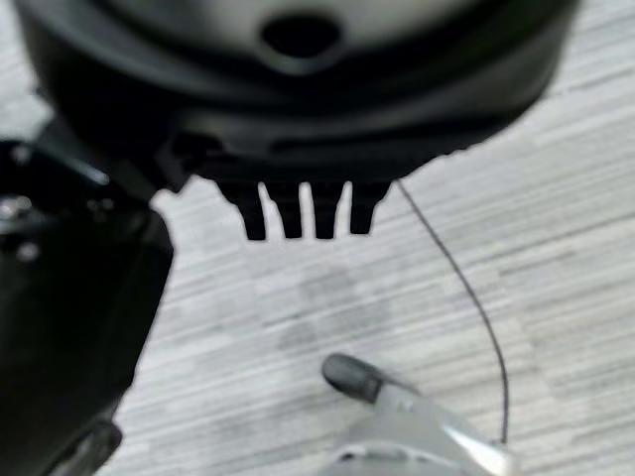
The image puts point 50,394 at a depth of 6.9cm.
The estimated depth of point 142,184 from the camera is 6.8cm.
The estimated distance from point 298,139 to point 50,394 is 8.1cm.
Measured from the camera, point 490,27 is 4.5cm away.
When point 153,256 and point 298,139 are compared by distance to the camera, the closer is point 298,139.
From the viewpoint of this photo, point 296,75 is 4.8cm away.
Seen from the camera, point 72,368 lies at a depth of 7.2cm.
